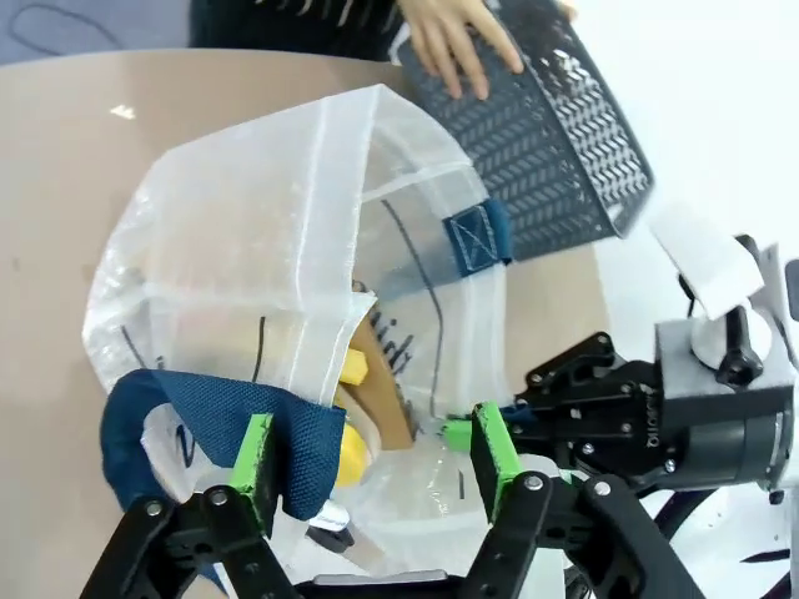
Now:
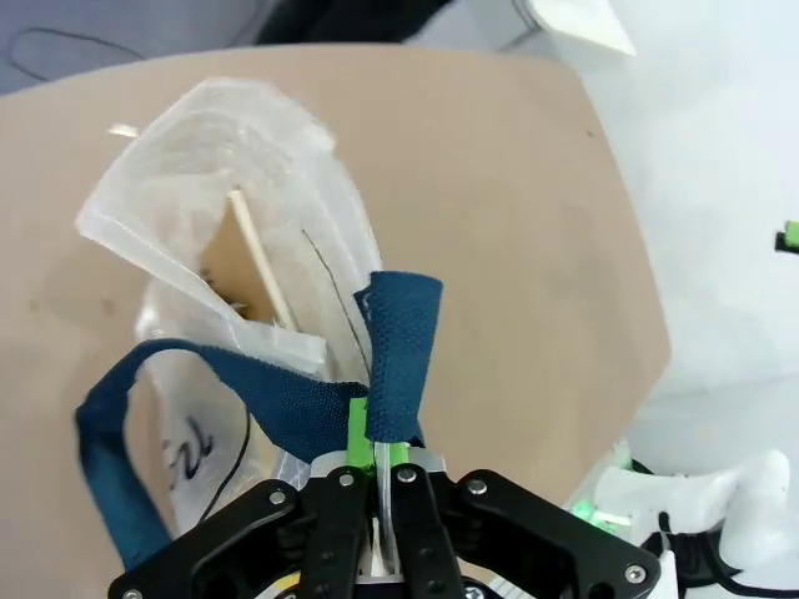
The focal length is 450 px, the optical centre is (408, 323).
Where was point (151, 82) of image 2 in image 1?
[150, 70]
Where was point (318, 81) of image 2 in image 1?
[304, 85]
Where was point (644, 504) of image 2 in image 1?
hidden
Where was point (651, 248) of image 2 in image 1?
[609, 275]
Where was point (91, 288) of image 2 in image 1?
[75, 255]
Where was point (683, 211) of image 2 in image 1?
[644, 241]
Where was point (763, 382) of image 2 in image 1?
hidden
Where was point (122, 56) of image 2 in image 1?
[115, 42]
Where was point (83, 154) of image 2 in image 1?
[80, 129]
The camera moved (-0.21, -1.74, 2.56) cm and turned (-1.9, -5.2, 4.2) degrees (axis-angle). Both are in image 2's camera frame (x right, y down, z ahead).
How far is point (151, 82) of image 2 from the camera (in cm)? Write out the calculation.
Same point in image 1: (150, 70)
Lens distortion: too large to triangulate
Estimated depth: about 29.8 cm
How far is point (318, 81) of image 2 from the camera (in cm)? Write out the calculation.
Same point in image 1: (304, 85)
Lens distortion: too large to triangulate
Estimated depth: about 39.3 cm
